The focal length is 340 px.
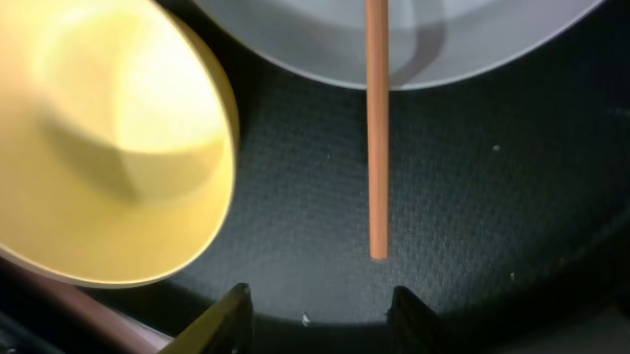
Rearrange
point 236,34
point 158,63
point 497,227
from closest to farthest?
1. point 236,34
2. point 158,63
3. point 497,227

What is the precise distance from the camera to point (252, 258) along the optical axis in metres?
0.188

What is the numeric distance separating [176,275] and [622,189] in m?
0.235

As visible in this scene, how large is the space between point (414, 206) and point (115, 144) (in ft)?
0.484

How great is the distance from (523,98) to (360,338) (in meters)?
0.152

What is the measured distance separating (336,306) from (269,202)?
0.076 meters

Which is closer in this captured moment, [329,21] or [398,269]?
[329,21]

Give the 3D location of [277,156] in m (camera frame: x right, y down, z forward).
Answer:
(-0.018, -0.010, 0.164)

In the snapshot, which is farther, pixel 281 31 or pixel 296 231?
pixel 296 231

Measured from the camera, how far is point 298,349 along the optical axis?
0.197 metres

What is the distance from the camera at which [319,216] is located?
17.5 cm

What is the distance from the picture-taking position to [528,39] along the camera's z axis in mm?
120

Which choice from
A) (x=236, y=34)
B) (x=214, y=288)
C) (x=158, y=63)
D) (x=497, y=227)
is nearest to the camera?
(x=236, y=34)

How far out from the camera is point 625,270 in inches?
6.36

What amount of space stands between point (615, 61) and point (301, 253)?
16.5 centimetres

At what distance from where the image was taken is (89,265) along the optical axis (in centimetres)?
14.1

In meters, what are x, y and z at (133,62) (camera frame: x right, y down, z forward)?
(-0.078, -0.049, 0.145)

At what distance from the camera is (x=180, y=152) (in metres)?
0.162

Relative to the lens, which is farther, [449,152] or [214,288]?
[214,288]

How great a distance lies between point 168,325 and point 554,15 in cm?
23.4

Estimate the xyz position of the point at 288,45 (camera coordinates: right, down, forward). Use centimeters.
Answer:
(-1.0, -5.1, 13.0)

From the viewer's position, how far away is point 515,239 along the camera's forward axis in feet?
0.559

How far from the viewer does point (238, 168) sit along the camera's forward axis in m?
0.167
